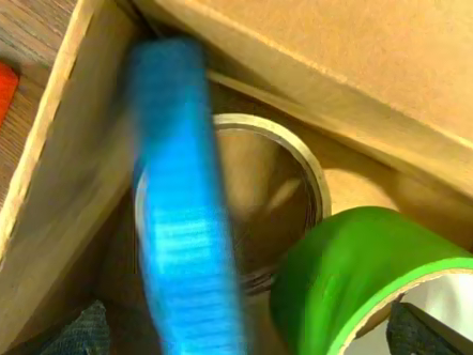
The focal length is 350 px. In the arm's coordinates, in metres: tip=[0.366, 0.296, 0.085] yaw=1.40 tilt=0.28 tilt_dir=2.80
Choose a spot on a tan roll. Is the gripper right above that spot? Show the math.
Tan roll: pixel (270, 193)
Going straight down, the gripper lands at: (242, 231)
Gap right in the image ≈ 0.014 m
Gap up in the image ≈ 0.021 m
Image right, in the arm's axes = (cos(yaw), sin(yaw)) = (cos(1.40), sin(1.40)) = (0.170, 0.985)
Image up, in the arm's axes = (-sin(yaw), cos(yaw)) = (-0.985, 0.170)
Move = gap right × image right + gap up × image up = 0.014 × (0.170, 0.985) + 0.021 × (-0.985, 0.170) = (-0.018, 0.017) m
New position = tip + move = (0.366, 0.296) + (-0.018, 0.017) = (0.348, 0.313) m
Length of the move = √((-0.018)² + 0.017²) = 0.025 m
Lined up (within 0.02 m)? 0.025 ≥ 0.02, so no
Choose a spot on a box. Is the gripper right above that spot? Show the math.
Box: pixel (50, 214)
Going straight down, the gripper lands at: (242, 231)
Gap right in the image ≈ -0.056 m
Gap up in the image ≈ 0.027 m
Image right, in the arm's axes = (cos(yaw), sin(yaw)) = (cos(1.40), sin(1.40)) = (0.170, 0.985)
Image up, in the arm's axes = (-sin(yaw), cos(yaw)) = (-0.985, 0.170)
Move = gap right × image right + gap up × image up = -0.056 × (0.170, 0.985) + 0.027 × (-0.985, 0.170) = (-0.036, -0.051) m
New position = tip + move = (0.366, 0.296) + (-0.036, -0.051) = (0.330, 0.245) m
Length of the move = √((-0.036)² + (-0.051)²) = 0.062 m
Lined up (within 0.02 m)? 0.062 ≥ 0.02, so no
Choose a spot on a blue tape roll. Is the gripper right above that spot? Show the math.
Blue tape roll: pixel (184, 214)
Going straight down, the gripper lands at: (242, 231)
Gap right in the image ≈ -0.019 m
Gap up in the image ≈ 0.026 m
Image right, in the arm's axes = (cos(yaw), sin(yaw)) = (cos(1.40), sin(1.40)) = (0.170, 0.985)
Image up, in the arm's axes = (-sin(yaw), cos(yaw)) = (-0.985, 0.170)
Move = gap right × image right + gap up × image up = -0.019 × (0.170, 0.985) + 0.026 × (-0.985, 0.170) = (-0.029, -0.014) m
New position = tip + move = (0.366, 0.296) + (-0.029, -0.014) = (0.337, 0.282) m
Length of the move = √((-0.029)² + (-0.014)²) = 0.032 m
Lined up (within 0.02 m)? 0.032 ≥ 0.02, so no
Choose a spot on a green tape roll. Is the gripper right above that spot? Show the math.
Green tape roll: pixel (371, 278)
Going straight down, the gripper lands at: (242, 231)
Gap right in the image ≈ 0.044 m
Gap up in the image ≈ 0.000 m
Image right, in the arm's axes = (cos(yaw), sin(yaw)) = (cos(1.40), sin(1.40)) = (0.170, 0.985)
Image up, in the arm's axes = (-sin(yaw), cos(yaw)) = (-0.985, 0.170)
Move = gap right × image right + gap up × image up = 0.044 × (0.170, 0.985) + 0.000 × (-0.985, 0.170) = (0.007, 0.043) m
New position = tip + move = (0.366, 0.296) + (0.007, 0.043) = (0.373, 0.339) m
Length of the move = √(0.007² + 0.043²) = 0.044 m
Lined up (within 0.02 m)? 0.044 ≥ 0.02, so no
